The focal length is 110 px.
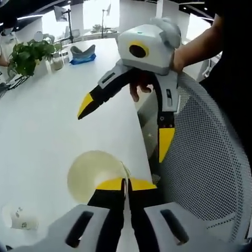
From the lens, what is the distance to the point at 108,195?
0.07 m

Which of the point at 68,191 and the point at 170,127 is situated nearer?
the point at 170,127

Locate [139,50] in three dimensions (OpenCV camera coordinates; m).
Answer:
(0.018, -0.094, 0.114)

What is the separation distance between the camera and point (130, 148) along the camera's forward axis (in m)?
0.26

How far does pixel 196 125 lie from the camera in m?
0.20

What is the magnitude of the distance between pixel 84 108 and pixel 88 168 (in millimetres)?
106

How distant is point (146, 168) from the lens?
23.5cm

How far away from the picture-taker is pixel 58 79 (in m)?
0.47

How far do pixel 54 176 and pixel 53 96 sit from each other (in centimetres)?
32.7

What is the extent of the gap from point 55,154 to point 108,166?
0.20 m

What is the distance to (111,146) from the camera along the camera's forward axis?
0.27 meters

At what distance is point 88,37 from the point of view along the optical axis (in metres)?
2.37

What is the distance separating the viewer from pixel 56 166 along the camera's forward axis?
0.722ft

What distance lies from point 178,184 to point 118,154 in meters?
0.17

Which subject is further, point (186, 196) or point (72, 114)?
point (72, 114)

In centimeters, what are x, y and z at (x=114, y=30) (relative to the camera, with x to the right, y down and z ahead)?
(-31.9, -277.9, 233.8)

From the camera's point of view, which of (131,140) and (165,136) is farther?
(131,140)
